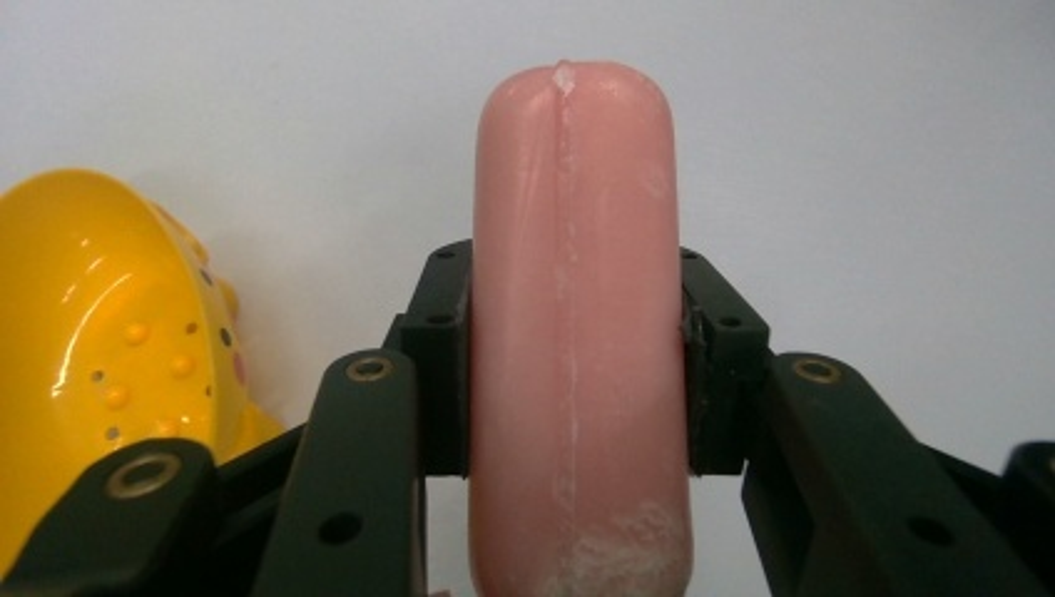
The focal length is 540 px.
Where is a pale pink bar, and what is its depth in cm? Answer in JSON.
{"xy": [580, 533], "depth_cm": 7.4}
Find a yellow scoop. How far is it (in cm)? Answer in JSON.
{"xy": [123, 366], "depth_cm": 17.7}
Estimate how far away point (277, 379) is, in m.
0.198
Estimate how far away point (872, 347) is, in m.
0.205
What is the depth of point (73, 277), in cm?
17.4
